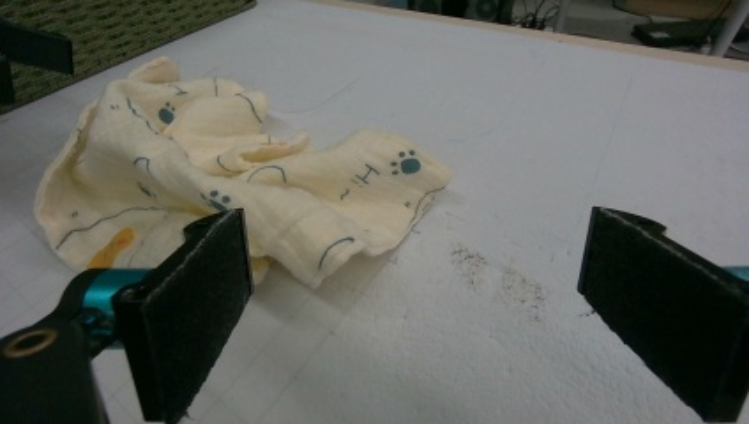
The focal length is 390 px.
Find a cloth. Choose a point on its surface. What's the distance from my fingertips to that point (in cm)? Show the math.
Where the fingertips would meet: pixel (404, 233), depth ≈ 11.2 cm
Cloth: pixel (170, 158), depth ≈ 18.2 cm
Forward = object depth - fingertip depth = 18.2 - 11.2 = 7.0 cm
Right of the fingertips ≈ -10.6 cm
Down from the fingertips ≈ -3.2 cm
Total distance = √(forward² + right² + down²) = √(7.0² + (-10.6)² + (-3.2)²) = 13.1 cm
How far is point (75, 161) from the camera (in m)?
0.219
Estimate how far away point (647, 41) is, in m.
1.801
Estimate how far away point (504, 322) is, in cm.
17.0
